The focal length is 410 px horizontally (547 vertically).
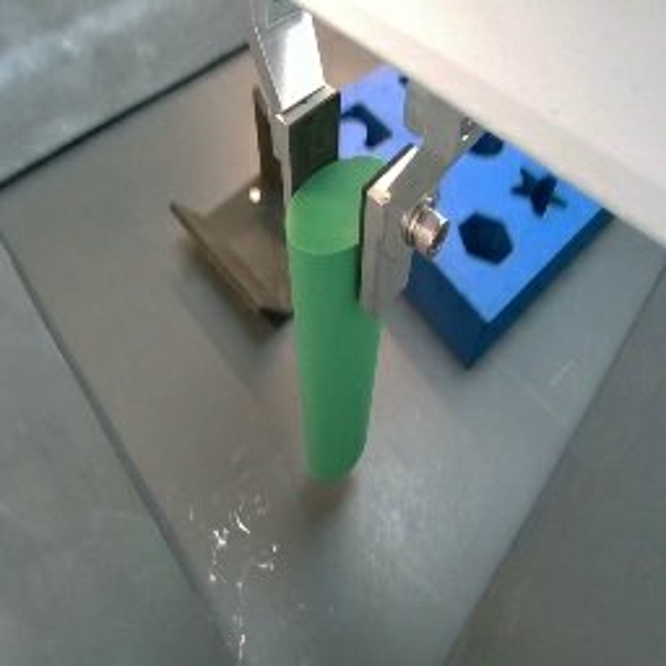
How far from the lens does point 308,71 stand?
13.5cm

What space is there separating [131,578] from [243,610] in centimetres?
6.7

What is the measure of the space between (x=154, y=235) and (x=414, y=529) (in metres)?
0.298

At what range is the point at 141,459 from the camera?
0.946 feet

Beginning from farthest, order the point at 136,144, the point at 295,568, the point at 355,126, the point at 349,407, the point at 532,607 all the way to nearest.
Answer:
the point at 136,144 > the point at 355,126 > the point at 295,568 > the point at 532,607 > the point at 349,407

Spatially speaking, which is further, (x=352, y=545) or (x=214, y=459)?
(x=214, y=459)

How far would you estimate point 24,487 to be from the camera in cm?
22.6

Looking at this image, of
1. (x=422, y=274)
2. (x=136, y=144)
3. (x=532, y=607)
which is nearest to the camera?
(x=532, y=607)

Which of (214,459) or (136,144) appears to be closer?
(214,459)

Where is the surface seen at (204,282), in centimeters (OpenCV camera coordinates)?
(-10.7, -3.4, 35.8)

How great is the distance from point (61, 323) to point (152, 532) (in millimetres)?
172

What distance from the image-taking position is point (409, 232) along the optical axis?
118mm

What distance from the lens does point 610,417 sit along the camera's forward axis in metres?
0.284

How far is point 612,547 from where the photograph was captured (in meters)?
0.224

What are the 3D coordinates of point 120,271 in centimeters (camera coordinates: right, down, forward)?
(-18.3, -4.1, 36.1)

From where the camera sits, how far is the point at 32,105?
41.6 cm

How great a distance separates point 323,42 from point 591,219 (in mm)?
370

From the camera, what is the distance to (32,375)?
0.924ft

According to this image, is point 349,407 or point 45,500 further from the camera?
point 45,500

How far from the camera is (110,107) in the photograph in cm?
44.8

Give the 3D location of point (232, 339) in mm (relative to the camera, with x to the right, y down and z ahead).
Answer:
(-76, 4, 332)

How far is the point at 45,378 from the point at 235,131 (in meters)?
0.272

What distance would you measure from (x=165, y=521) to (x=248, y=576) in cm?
6.4
